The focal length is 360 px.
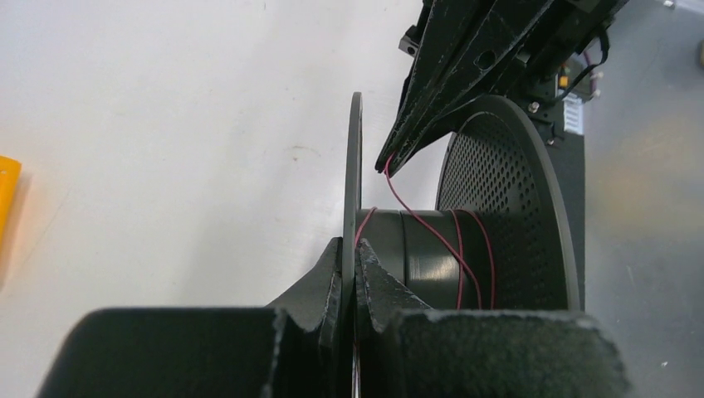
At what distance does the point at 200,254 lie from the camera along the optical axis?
371mm

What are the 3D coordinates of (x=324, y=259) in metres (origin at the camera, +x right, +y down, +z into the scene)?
(-0.011, 0.018, 0.117)

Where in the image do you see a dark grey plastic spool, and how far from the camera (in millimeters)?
[423, 253], 165 millimeters

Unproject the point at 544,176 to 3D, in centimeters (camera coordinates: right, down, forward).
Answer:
(6.3, -0.9, 12.0)

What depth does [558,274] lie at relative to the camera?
108 mm

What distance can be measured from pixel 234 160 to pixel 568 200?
0.42 meters

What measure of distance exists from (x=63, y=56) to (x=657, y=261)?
30.54 inches

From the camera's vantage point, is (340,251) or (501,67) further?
(501,67)

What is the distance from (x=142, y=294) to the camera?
349mm

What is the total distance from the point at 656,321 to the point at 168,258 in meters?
0.56

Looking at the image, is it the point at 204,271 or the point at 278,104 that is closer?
the point at 204,271

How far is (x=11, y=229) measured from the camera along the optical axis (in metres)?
0.35

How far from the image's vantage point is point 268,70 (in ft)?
1.53

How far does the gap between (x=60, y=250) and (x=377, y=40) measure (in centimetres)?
45.8

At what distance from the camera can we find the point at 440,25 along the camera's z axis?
0.18m

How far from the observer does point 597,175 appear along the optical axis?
1.602 feet

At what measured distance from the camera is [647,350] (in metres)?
0.41

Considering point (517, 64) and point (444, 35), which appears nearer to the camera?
point (444, 35)
